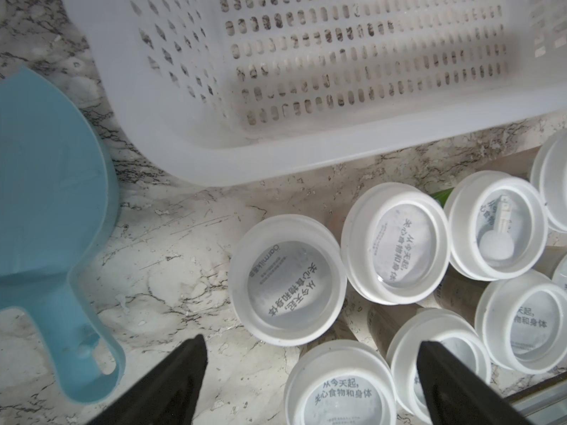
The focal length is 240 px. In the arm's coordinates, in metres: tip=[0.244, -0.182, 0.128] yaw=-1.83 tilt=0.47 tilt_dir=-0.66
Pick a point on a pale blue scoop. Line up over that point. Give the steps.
Pale blue scoop: pixel (34, 184)
Spot straight below the gripper: (295, 303)
Offset right in the picture ≈ -0.178 m
Offset up in the picture ≈ 0.069 m
Picture right, in the arm's axes = (cos(yaw), sin(yaw)) = (cos(-1.83), sin(-1.83)) = (-0.256, -0.967)
Picture up, in the arm's axes = (-sin(yaw), cos(yaw)) = (0.967, -0.256)
Move = offset right × picture right + offset up × picture up = -0.178 × (-0.256, -0.967) + 0.069 × (0.967, -0.256) = (0.112, 0.154) m
Target = tip + move = (0.244, -0.182) + (0.112, 0.154) = (0.356, -0.028) m
Distance to move = √(0.112² + 0.154²) = 0.190 m
Lined up before moving (within 0.02 m)? 0.190 ≥ 0.02, so no
